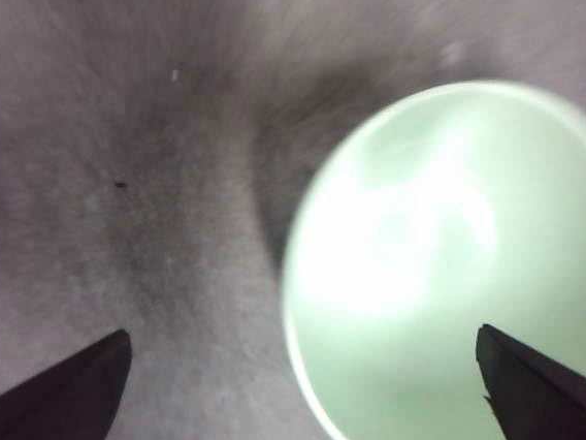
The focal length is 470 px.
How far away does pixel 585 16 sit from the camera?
216 mm

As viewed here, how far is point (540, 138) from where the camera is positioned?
6.78 inches

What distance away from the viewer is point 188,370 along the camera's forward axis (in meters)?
0.190

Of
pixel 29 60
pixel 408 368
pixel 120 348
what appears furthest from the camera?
pixel 408 368

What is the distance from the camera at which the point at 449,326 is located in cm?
21.0

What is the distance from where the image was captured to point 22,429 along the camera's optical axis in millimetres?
83

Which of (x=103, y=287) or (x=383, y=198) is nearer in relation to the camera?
(x=103, y=287)

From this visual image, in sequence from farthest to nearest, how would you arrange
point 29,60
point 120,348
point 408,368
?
1. point 408,368
2. point 29,60
3. point 120,348

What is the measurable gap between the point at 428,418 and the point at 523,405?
0.311 feet

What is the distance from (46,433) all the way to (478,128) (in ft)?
0.536

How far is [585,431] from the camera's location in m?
0.079

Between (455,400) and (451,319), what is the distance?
35 millimetres

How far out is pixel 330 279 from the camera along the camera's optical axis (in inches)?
7.85

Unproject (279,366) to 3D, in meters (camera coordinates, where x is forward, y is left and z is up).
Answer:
(0.198, 0.006, -0.062)

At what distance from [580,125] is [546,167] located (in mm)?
21

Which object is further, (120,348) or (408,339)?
(408,339)

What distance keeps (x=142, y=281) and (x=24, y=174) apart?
0.057 meters

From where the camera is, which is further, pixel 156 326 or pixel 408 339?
pixel 408 339

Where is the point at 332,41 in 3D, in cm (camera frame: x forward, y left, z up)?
(19.4, -1.6, 7.3)

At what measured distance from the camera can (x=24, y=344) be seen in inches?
6.97

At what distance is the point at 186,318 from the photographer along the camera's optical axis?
188mm

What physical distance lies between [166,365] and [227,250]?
51 mm

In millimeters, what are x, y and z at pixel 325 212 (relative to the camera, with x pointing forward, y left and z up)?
(196, -14, 3)
